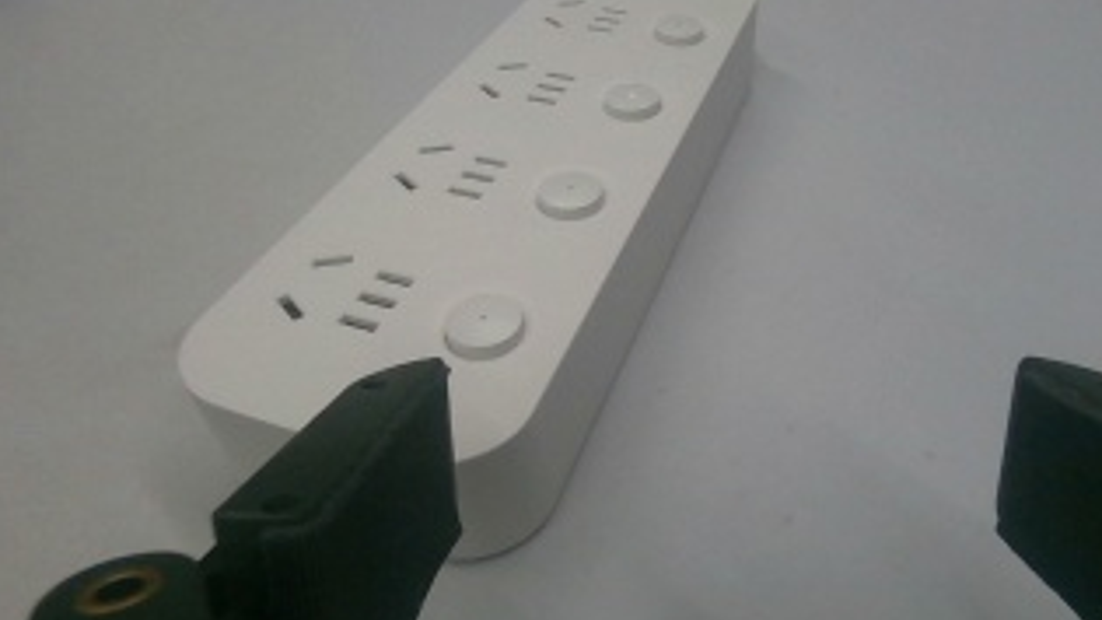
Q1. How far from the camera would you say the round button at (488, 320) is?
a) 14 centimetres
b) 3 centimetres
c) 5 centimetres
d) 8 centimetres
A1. a

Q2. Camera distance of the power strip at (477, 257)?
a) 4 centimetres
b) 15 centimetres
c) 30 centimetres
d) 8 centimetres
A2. b

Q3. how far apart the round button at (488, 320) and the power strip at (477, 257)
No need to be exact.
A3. 2 centimetres

